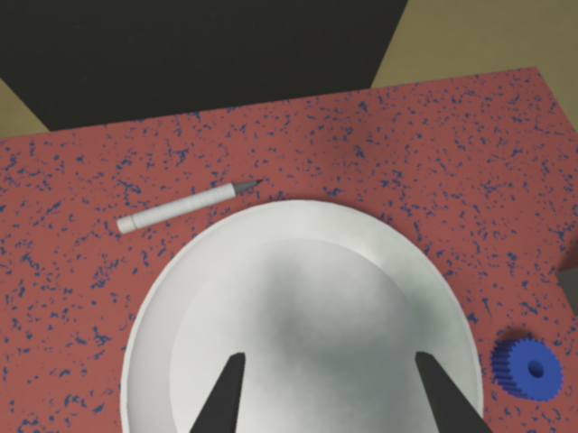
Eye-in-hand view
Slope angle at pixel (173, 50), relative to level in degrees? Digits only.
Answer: 90
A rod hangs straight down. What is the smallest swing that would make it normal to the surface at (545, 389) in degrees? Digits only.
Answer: 0
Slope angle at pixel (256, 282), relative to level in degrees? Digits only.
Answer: 0
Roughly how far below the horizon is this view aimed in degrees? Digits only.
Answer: 68
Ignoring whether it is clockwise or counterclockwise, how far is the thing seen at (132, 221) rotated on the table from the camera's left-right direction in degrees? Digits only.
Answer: 23
